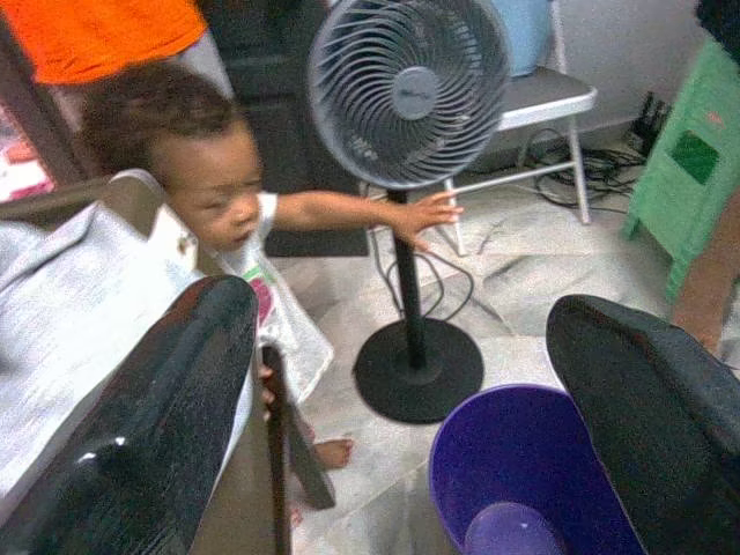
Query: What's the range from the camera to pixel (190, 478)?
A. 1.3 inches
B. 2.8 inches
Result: B. 2.8 inches
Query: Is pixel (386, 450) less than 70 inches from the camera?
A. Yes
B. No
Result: A. Yes
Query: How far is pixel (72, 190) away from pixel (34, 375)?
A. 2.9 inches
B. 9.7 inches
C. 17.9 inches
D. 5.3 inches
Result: B. 9.7 inches
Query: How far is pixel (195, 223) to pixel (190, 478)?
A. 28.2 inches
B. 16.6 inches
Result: B. 16.6 inches
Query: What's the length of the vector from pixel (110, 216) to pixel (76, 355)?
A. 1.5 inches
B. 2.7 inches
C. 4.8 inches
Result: C. 4.8 inches
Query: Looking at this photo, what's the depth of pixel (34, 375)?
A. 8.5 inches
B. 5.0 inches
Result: A. 8.5 inches
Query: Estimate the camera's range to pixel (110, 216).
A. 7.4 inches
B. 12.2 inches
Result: B. 12.2 inches
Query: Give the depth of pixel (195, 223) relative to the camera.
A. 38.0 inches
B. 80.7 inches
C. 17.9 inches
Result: C. 17.9 inches
